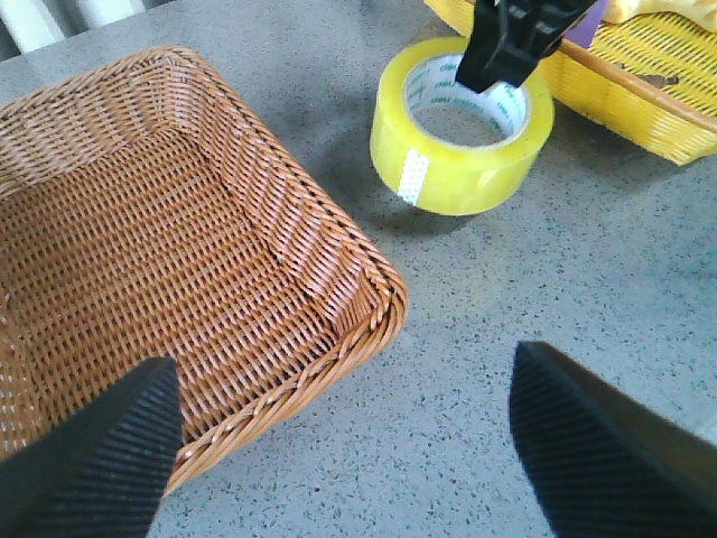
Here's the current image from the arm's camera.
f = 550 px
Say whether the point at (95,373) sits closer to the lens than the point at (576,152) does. Yes.
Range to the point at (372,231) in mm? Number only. 408
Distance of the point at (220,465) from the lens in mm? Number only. 307
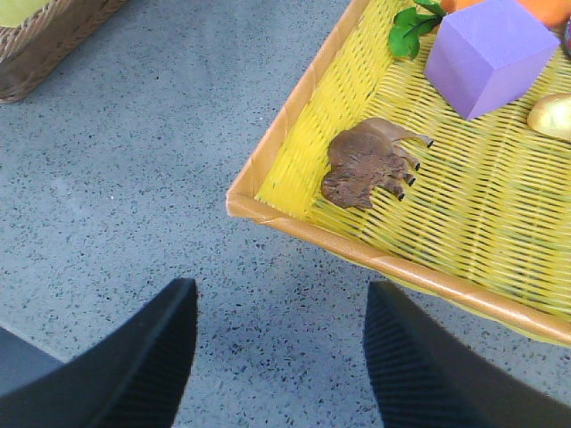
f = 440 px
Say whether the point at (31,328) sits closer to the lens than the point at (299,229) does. No.
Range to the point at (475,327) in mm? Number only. 267
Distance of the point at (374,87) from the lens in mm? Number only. 359
